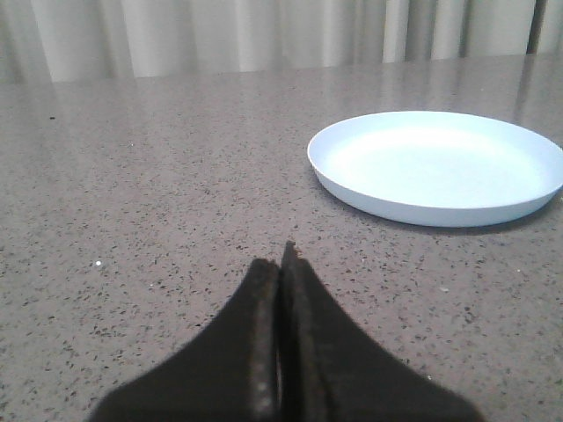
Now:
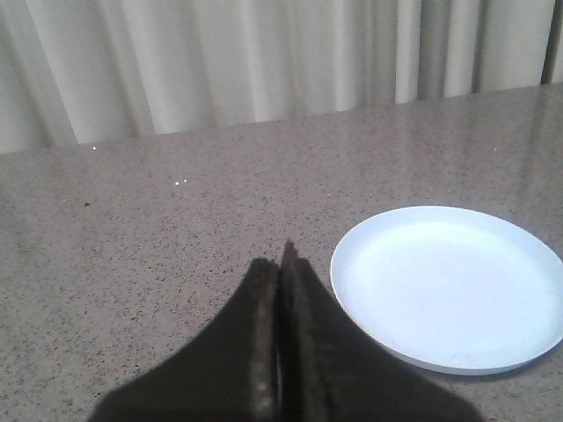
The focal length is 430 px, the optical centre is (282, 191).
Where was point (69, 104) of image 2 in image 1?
[46, 37]
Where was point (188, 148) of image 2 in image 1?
[168, 87]
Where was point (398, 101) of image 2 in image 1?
[385, 61]
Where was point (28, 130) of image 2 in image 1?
[0, 67]
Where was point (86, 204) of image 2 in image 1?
[53, 120]
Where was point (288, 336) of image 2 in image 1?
on the gripper
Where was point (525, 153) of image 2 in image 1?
[515, 93]
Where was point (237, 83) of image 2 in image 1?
[224, 30]
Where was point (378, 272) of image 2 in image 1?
[365, 166]
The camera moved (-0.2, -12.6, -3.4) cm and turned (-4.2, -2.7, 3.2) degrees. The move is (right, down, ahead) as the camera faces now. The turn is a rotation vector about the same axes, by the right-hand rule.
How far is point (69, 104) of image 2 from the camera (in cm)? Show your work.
Match in image 1: (46, 37)
Lens distortion: small
Corrected for the turn = (46, 37) rotated by (4.2, 2.7, -3.2) degrees = (57, 18)
Parallax in y = 18 - 104 = -86 px
Pixels from centre = 18 - 191 = -173 px
Depth = (focal length · move down - pixels from centre · move ahead) / parallax = (430 · (-12.6) - (-173) · (-3.4)) / (-86) = (-5418 - 588.2) / (-86) = -6006.2 / (-86) = 69.8 cm
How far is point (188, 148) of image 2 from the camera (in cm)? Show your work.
Match in image 1: (168, 87)
Lens distortion: small
Corrected for the turn = (168, 87) rotated by (4.2, 2.7, -3.2) degrees = (181, 61)
Parallax in y = 61 - 148 = -87 px
Pixels from centre = 61 - 191 = -130 px
Depth = (focal length · move down - pixels from centre · move ahead) / parallax = (430 · (-12.6) - (-130) · (-3.4)) / (-87) = (-5418 - 442) / (-87) = -5860 / (-87) = 67.4 cm
